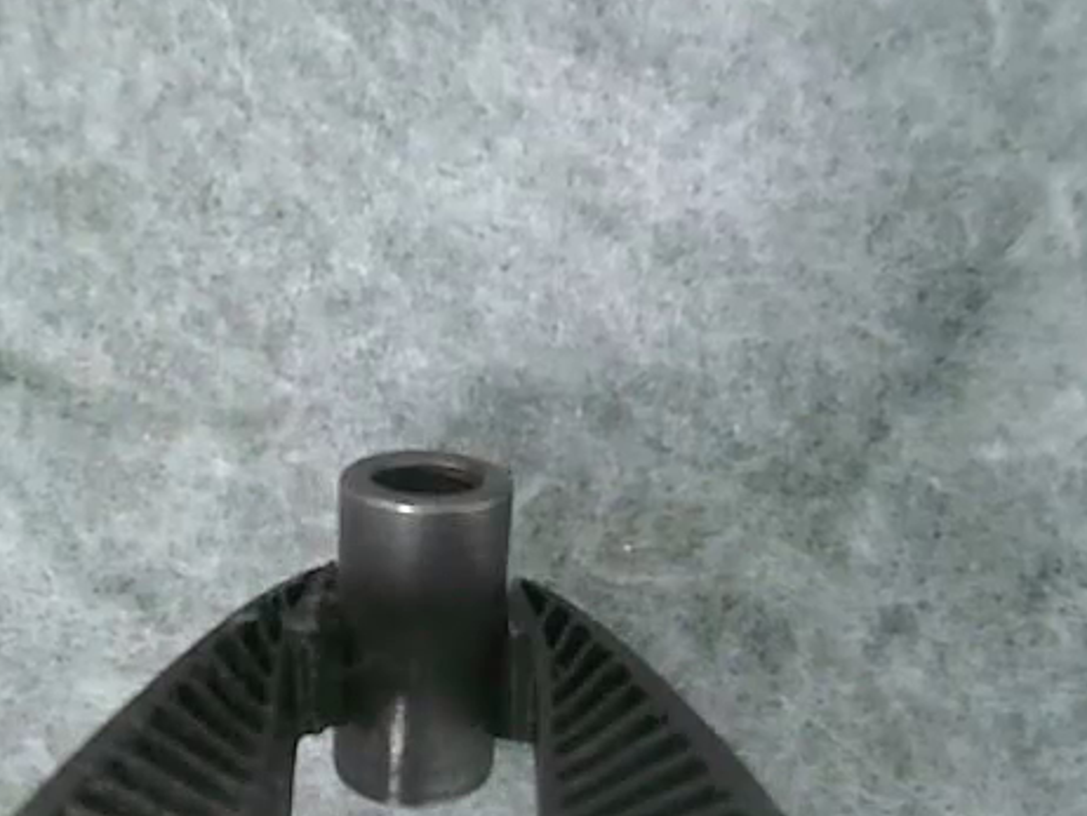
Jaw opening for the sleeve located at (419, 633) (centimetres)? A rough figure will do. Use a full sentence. A gripper closing on the sleeve located at (419, 633) needs an opening of about 2 cm.
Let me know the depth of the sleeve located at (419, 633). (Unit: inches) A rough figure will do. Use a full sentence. The estimated depth of the sleeve located at (419, 633) from the camera is 5 in.
